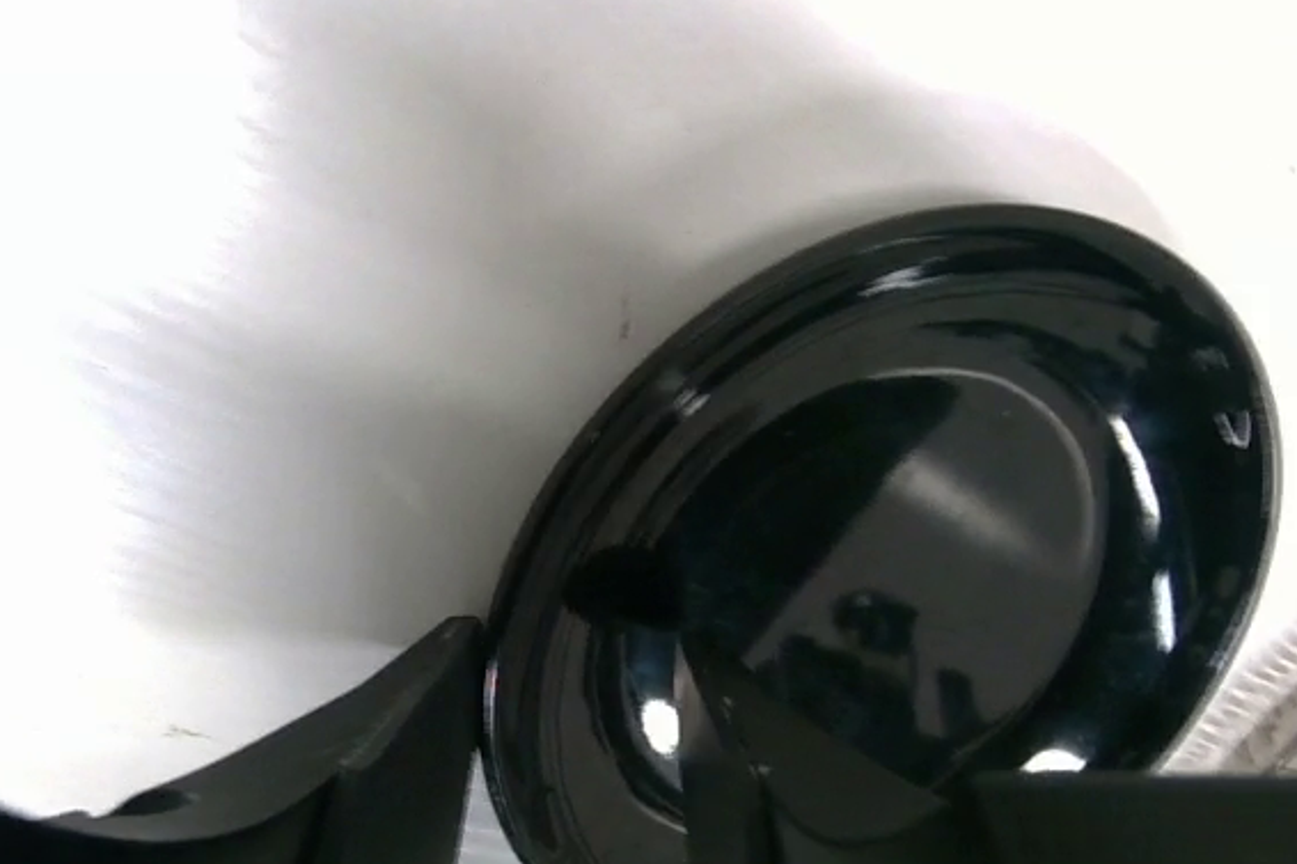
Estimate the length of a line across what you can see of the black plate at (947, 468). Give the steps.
Physical span ≈ 14.1 cm
Opposite edges: (487, 718), (1264, 384)
Span in pixels = √((1264 − 487)² + (718 − 384)²) = 846 px
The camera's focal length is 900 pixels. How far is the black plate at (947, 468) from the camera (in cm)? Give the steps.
Distance = focal length × physical span / span in pixels = 900 × 14.1 / 846 = 15.0 cm
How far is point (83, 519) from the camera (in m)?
0.125
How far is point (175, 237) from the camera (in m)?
0.113
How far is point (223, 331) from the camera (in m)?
0.119
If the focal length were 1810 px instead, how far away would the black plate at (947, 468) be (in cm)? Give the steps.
Distance = focal length × physical span / span in pixels = 1810 × 14.1 / 846 = 30.2 cm
